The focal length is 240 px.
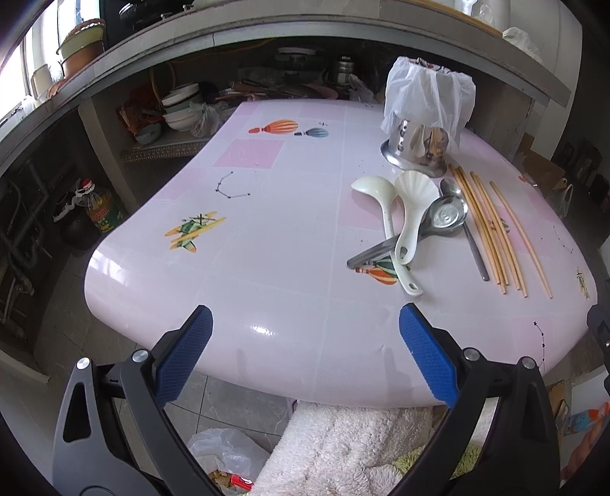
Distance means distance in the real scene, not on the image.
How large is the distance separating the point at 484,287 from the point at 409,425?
159 mm

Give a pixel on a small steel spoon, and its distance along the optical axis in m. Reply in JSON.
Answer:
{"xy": [451, 189], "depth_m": 0.276}

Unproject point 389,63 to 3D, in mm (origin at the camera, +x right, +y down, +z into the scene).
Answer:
(336, -722, 695)

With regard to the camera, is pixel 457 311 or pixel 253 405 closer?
pixel 457 311

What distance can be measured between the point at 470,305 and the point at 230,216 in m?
0.270

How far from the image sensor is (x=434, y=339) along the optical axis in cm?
7.6

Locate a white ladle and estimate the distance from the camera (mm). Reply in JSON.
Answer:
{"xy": [376, 190], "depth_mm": 250}

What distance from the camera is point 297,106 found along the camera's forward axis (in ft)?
1.558

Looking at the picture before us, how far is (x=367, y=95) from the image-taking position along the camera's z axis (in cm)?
60.7

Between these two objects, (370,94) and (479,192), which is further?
(370,94)

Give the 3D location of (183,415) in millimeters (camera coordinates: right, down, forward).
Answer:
(-367, 519, 486)

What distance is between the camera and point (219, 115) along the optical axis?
2.064ft

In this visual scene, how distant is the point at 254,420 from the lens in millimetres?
499

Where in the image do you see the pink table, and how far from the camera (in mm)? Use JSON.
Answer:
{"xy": [266, 244], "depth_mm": 223}

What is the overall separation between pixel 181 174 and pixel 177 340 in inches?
12.50

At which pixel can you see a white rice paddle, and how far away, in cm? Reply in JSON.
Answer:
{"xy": [413, 190], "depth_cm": 29.3}

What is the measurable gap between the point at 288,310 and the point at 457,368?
5.21 inches

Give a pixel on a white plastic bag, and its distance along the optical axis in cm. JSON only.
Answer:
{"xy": [431, 95], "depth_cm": 22.4}

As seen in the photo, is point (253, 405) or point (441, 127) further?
point (253, 405)

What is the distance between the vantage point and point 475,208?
0.268 m

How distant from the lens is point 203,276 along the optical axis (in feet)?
0.617

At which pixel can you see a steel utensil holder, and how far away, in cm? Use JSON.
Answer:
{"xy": [419, 145], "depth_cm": 29.5}

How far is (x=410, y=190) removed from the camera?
29.3 cm
